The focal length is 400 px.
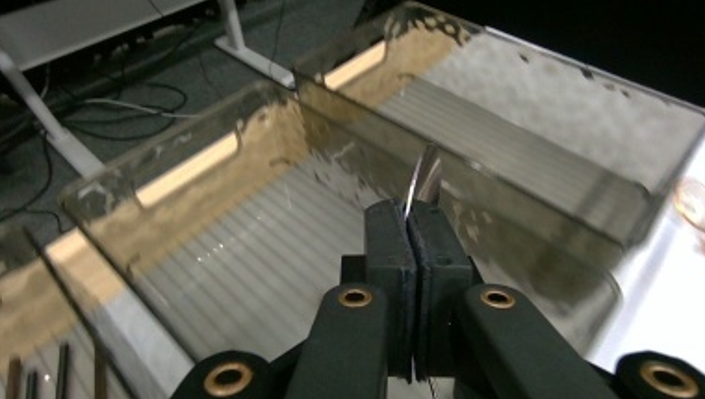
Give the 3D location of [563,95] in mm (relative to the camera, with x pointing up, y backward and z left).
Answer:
(85, -326, -173)

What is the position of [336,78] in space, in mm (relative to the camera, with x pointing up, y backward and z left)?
(107, -362, 14)

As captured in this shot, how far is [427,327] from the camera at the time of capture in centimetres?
8.2

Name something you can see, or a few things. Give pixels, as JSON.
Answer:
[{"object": "thin metal utensil", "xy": [422, 177]}]

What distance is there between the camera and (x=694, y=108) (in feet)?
0.88

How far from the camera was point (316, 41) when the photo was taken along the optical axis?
1750 millimetres

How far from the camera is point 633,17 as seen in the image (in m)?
0.51

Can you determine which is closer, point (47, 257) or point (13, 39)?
point (47, 257)

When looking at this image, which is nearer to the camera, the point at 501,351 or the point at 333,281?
the point at 501,351

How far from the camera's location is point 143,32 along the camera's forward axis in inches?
68.15

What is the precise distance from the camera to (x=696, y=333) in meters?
0.24

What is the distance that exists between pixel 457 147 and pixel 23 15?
1.44 metres

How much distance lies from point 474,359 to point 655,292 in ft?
0.87

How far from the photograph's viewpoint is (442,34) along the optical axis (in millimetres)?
375

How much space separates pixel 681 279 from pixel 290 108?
0.983ft

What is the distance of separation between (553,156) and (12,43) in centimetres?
150.6

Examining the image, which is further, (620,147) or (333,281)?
(620,147)

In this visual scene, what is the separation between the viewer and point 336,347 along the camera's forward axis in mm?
60
